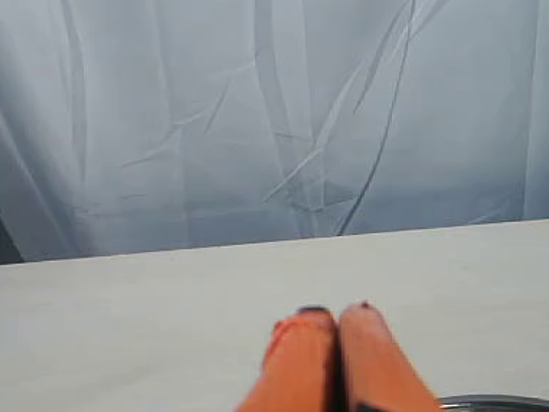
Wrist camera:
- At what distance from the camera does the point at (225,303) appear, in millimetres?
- The camera is separated from the point at (225,303) by 560mm.
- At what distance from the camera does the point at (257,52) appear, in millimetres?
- The camera is separated from the point at (257,52) by 657mm.
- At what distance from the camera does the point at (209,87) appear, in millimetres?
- The camera is separated from the point at (209,87) by 671mm.
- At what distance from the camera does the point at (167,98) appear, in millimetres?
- The camera is separated from the point at (167,98) by 674mm.
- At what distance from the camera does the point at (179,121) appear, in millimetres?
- The camera is separated from the point at (179,121) by 684mm.
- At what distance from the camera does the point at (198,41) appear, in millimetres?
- The camera is separated from the point at (198,41) by 652mm.
